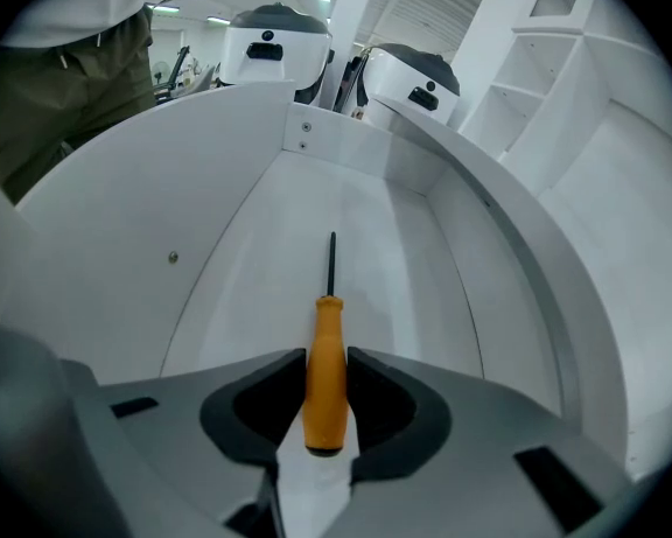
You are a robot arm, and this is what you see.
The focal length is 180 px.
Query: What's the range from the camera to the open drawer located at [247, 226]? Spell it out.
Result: Fifteen centimetres
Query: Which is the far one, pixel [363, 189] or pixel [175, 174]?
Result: Pixel [363, 189]
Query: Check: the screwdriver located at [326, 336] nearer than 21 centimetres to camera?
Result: Yes
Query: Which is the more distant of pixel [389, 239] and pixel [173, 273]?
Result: Pixel [389, 239]
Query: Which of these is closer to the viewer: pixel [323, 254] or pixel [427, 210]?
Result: Pixel [323, 254]
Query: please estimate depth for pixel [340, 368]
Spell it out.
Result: Ten centimetres
